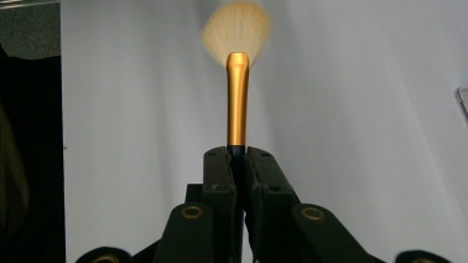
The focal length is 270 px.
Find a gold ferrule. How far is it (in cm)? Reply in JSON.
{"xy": [237, 65], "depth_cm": 8.2}
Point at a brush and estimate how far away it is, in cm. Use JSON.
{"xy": [235, 34], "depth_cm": 8.1}
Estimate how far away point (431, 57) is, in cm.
23.3
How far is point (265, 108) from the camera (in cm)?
22.0
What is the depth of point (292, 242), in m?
0.067
